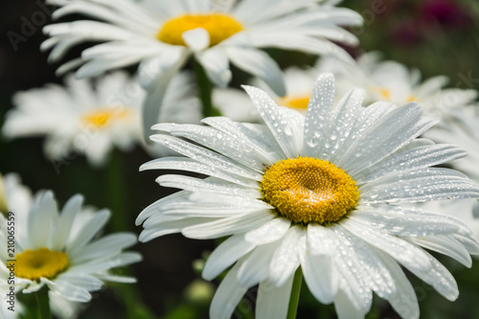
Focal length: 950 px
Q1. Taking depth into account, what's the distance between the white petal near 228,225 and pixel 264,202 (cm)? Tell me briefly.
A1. About 1.6 centimetres, straight-line.

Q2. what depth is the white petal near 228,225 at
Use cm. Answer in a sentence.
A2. I'd say 23.9 centimetres.

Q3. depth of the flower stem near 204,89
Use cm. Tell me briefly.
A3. Depth: 31.7 centimetres.

